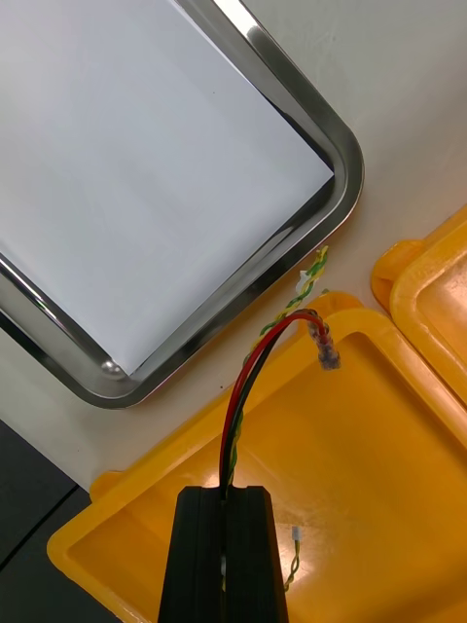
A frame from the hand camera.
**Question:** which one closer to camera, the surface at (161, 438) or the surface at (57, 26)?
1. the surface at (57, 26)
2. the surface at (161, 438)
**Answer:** 1. the surface at (57, 26)

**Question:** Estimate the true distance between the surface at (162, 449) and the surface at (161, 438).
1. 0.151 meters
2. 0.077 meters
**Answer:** 2. 0.077 meters

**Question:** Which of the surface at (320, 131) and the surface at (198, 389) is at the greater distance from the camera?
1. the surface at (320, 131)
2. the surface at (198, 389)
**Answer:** 2. the surface at (198, 389)

